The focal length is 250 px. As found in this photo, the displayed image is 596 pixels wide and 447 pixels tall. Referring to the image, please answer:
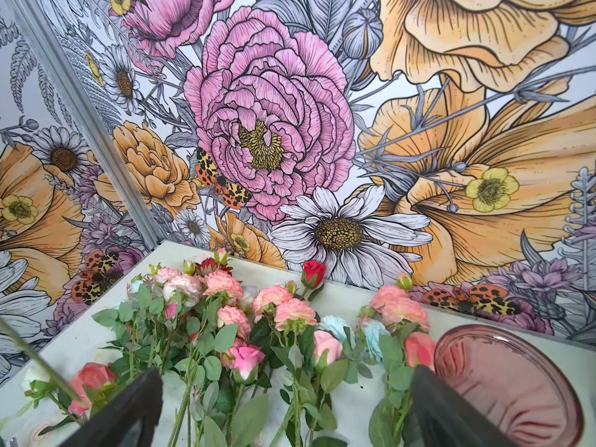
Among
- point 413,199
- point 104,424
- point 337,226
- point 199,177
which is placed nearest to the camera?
point 104,424

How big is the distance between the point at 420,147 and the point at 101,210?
31.09 inches

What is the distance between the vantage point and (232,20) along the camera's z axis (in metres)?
0.39

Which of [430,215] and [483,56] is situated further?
[430,215]

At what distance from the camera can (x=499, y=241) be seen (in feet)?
1.37

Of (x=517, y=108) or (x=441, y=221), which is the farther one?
(x=441, y=221)

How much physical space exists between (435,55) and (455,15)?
3.6 cm

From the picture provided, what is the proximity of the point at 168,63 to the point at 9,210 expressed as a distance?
0.46 metres

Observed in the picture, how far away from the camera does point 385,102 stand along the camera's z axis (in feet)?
1.21

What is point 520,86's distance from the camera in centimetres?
31.1

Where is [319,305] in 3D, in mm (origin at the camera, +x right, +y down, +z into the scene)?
(46, 173, 559)

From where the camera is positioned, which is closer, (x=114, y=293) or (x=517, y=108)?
(x=517, y=108)

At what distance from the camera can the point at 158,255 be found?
28.82 inches

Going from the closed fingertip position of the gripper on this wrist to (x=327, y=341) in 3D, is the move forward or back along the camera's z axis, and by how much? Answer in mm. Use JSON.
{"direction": "forward", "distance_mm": 315}

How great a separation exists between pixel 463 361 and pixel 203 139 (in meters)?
0.55

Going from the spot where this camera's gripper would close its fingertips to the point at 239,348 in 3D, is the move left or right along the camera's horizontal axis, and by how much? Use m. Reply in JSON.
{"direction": "left", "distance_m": 0.095}

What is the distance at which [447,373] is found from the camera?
0.24 meters

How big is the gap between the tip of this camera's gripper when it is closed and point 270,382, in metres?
0.41

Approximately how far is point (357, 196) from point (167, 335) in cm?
43.5

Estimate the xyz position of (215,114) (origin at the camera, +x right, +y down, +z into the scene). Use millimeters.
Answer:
(-163, -197, 489)

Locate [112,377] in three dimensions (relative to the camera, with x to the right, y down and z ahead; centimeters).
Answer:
(-35.5, 27.3, 44.6)

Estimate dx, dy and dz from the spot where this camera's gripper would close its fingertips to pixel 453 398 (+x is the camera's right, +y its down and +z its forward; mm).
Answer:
(51, -5, -17)

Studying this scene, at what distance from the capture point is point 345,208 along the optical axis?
0.49 metres

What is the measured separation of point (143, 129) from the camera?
58.8cm

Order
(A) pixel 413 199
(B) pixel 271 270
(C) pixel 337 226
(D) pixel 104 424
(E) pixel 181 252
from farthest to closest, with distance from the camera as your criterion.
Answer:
(E) pixel 181 252
(B) pixel 271 270
(C) pixel 337 226
(A) pixel 413 199
(D) pixel 104 424

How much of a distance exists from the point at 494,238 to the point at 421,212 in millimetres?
115

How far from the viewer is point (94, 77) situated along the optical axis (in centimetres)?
55.6
